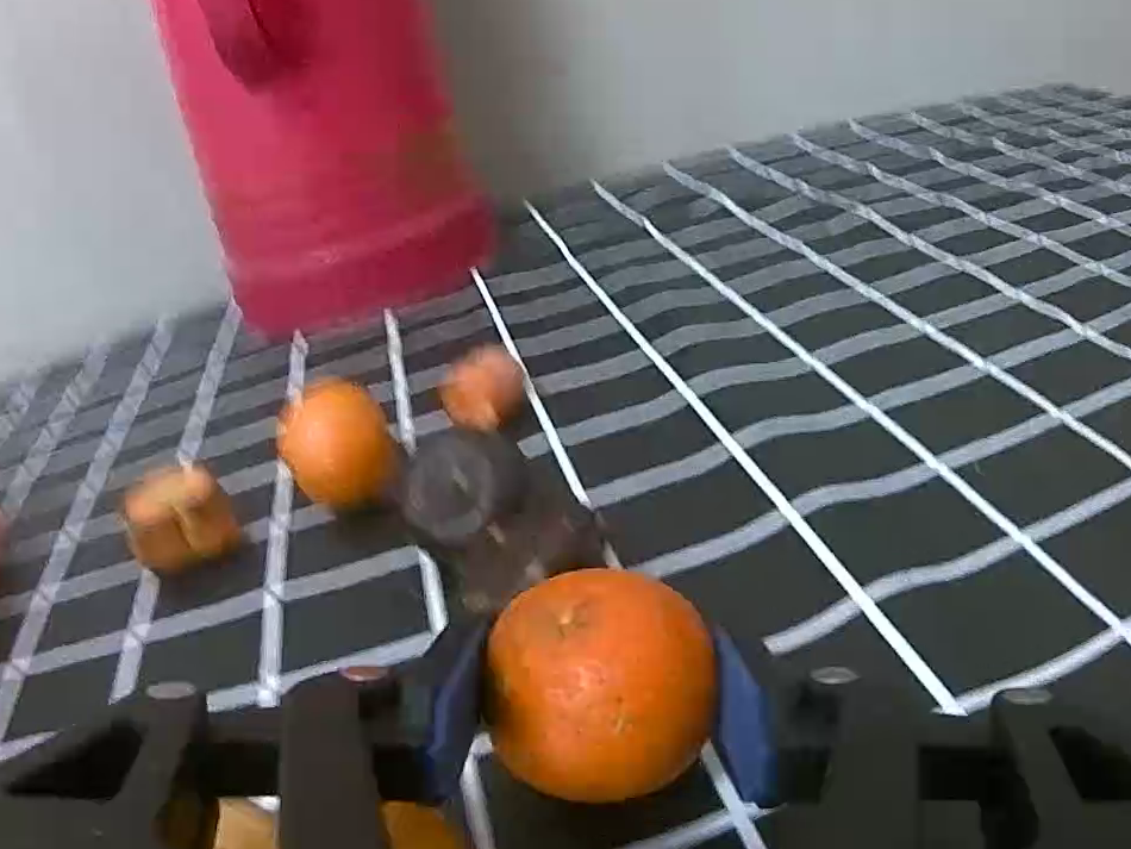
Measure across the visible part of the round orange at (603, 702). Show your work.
Physical size ≈ 3.6 cm
Opposite edges: (593, 568), (611, 803)
Size in the image = √((611 − 593)² + (803 − 568)²) = 236 px
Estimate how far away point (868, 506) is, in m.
0.22
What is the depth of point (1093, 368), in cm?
25.5
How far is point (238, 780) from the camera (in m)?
0.09
